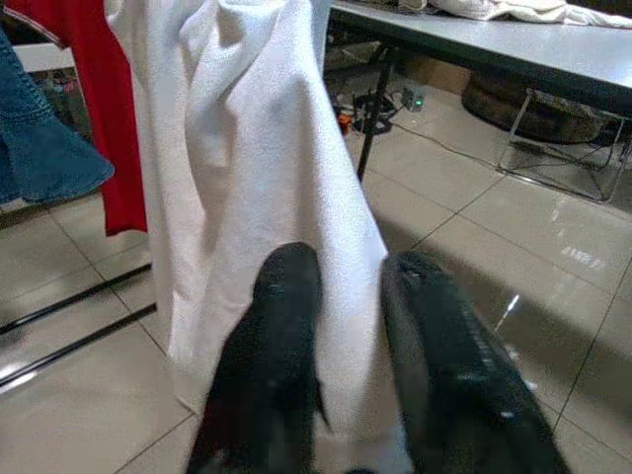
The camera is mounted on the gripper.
Is the spot at pixel (130,408) in front of the spot at pixel (87,295), as seen from the camera? yep
Which one is deeper in the image, the spot at pixel (541,78) or the spot at pixel (76,172)? the spot at pixel (76,172)
Where along the depth axis is the spot at pixel (430,52), counting from the camera? In mm, please. Roughly is fine. 532 mm
Do you think the spot at pixel (560,65) or the spot at pixel (98,257) is closer to the camera? the spot at pixel (560,65)
